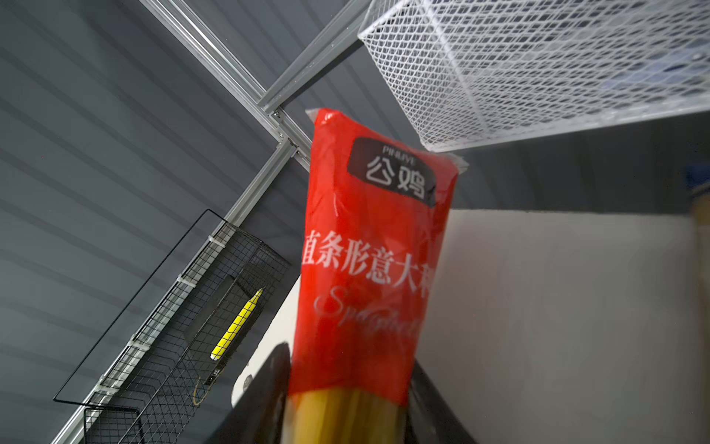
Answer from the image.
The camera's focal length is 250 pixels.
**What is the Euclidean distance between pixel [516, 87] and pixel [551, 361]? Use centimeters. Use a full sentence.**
Between pixel [516, 87] and pixel [551, 361], the distance is 13.3 cm.

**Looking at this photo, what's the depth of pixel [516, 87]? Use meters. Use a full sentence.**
Looking through the camera, pixel [516, 87] is about 0.144 m away.

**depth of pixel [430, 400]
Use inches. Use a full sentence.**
The depth of pixel [430, 400] is 2.6 in.

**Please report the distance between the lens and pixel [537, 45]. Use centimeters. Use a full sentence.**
In camera coordinates, pixel [537, 45] has a depth of 12.6 cm.

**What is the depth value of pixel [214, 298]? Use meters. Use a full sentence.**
Measured from the camera, pixel [214, 298] is 0.510 m away.

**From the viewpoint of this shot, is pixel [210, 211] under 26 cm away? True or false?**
false

